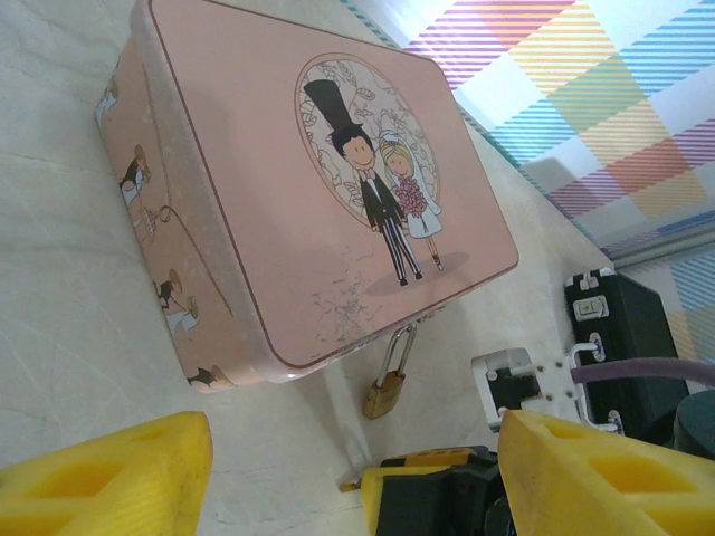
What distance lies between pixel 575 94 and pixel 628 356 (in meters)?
0.330

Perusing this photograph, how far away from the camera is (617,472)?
0.071m

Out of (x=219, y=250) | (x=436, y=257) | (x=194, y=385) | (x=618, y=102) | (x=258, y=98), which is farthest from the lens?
(x=618, y=102)

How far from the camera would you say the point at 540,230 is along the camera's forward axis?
2.012ft

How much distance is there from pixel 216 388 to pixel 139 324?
5.1 centimetres

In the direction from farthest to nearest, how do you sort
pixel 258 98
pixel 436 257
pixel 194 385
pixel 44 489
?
pixel 436 257 → pixel 194 385 → pixel 258 98 → pixel 44 489

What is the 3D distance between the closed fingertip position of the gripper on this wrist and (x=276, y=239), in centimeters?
11.1

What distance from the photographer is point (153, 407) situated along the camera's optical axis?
0.213 metres

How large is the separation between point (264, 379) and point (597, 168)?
0.650m

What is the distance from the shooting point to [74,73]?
237 millimetres

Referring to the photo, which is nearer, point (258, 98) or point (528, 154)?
point (258, 98)

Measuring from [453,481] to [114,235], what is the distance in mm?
215

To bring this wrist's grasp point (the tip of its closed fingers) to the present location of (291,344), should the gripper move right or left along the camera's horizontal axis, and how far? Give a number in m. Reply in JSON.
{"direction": "left", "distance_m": 0.025}

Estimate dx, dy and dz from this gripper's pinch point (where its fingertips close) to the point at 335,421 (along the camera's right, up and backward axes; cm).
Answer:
(-1.1, -6.3, -19.0)

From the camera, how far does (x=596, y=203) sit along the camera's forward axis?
0.720m

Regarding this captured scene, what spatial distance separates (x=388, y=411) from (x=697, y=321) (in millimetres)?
686

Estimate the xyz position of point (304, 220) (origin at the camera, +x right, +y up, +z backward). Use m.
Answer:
(-0.021, 0.022, -0.201)

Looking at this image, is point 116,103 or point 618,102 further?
point 618,102

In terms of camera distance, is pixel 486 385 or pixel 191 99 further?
pixel 486 385

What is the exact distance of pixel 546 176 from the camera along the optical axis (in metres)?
0.676

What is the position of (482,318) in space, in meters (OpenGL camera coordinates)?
(0.131, -0.050, -0.439)

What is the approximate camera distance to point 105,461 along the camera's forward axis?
7.0 centimetres

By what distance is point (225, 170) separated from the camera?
0.590 ft

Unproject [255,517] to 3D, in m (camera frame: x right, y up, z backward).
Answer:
(-0.051, -0.131, -0.230)

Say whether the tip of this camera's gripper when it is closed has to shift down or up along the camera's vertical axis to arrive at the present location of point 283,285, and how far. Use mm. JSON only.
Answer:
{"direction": "up", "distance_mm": 29}

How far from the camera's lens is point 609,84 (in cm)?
53.1

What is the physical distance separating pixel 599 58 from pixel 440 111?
0.310 m
